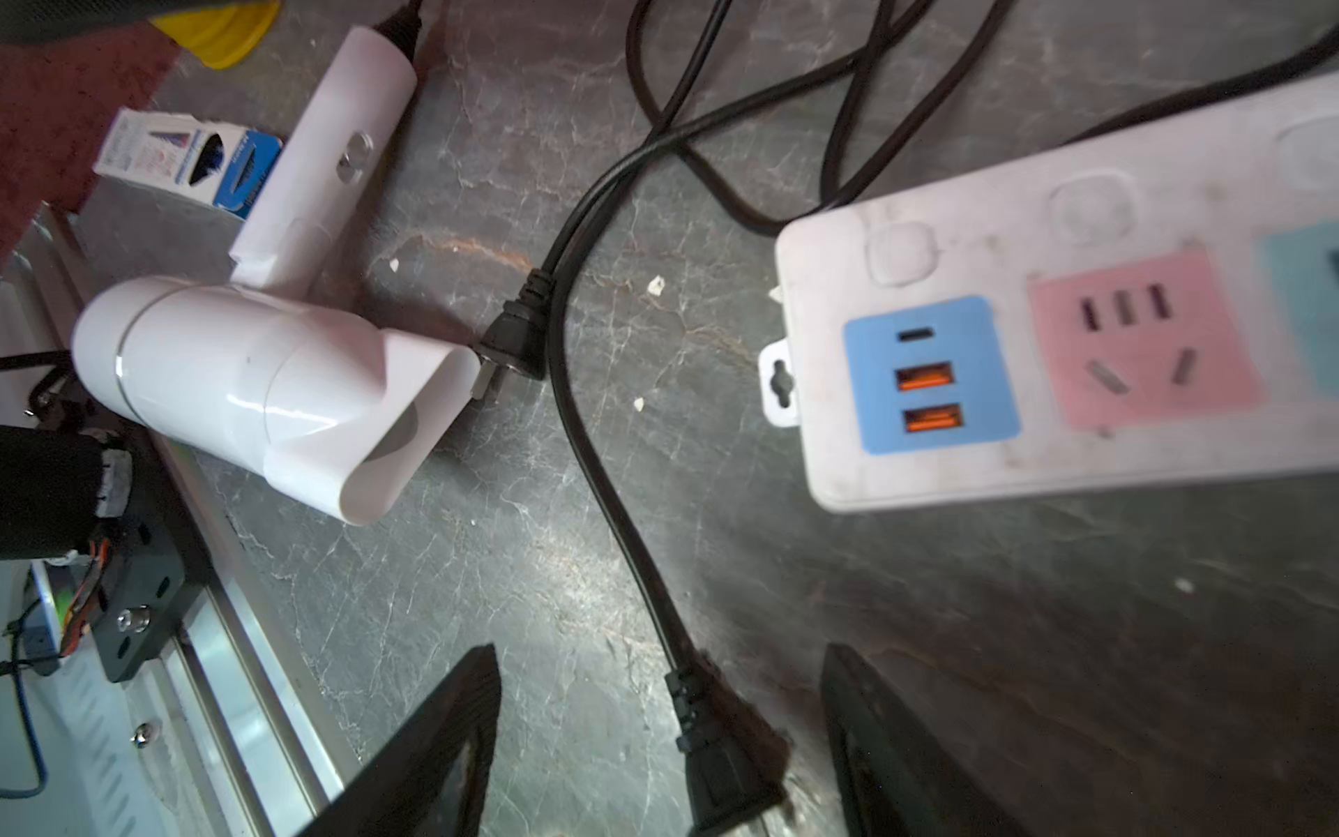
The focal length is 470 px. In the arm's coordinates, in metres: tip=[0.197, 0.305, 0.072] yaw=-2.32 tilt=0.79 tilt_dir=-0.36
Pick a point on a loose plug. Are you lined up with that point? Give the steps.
Loose plug: pixel (724, 768)
Spot straight below the gripper: (730, 630)
Offset right in the image ≈ 0.000 m
Offset up in the image ≈ -0.031 m
Image right, in the arm's axes = (cos(yaw), sin(yaw)) = (cos(-2.32), sin(-2.32)) = (-0.681, -0.732)
Image up, in the arm's axes = (-sin(yaw), cos(yaw)) = (0.732, -0.681)
Move = offset right * image right + offset up * image up = 0.000 * (-0.681, -0.732) + (-0.031) * (0.732, -0.681) = (-0.023, 0.021) m
Goal = tip + move = (0.197, 0.305) + (-0.023, 0.021) = (0.174, 0.326) m
Distance to move = sqrt((-0.023)^2 + 0.021^2) = 0.031 m
Lined up (within 0.02 m)? 0.031 >= 0.02, so no
